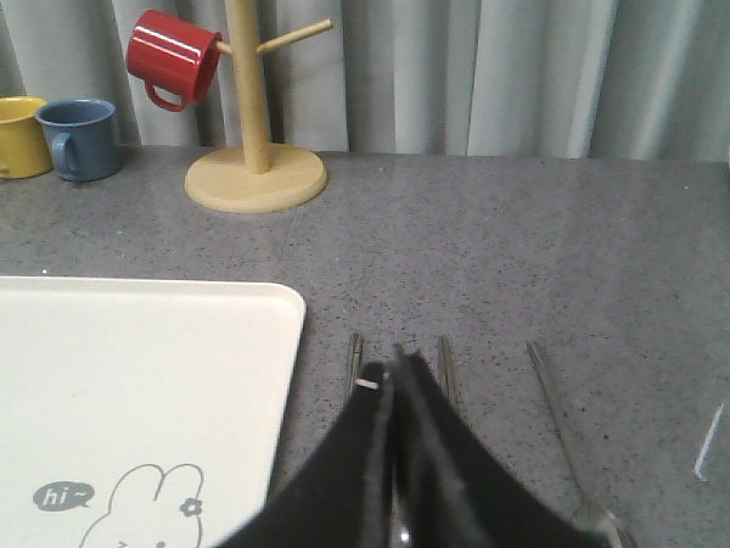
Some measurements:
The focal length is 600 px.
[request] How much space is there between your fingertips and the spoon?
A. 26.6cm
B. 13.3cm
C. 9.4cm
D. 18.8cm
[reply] A
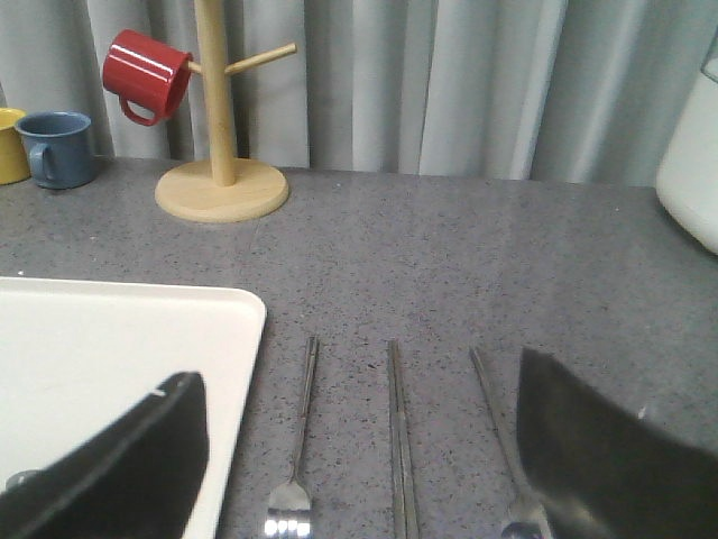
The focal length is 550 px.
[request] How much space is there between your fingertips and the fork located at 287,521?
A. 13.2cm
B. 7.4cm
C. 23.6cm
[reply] C
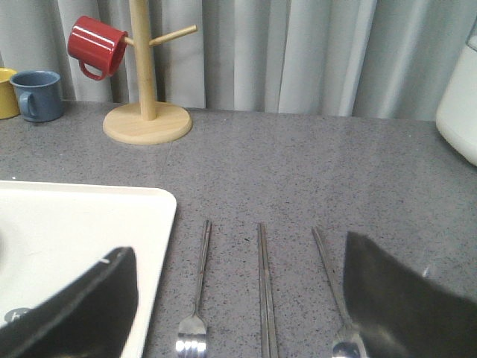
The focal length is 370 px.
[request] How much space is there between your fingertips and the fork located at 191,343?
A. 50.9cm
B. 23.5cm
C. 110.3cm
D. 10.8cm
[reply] B
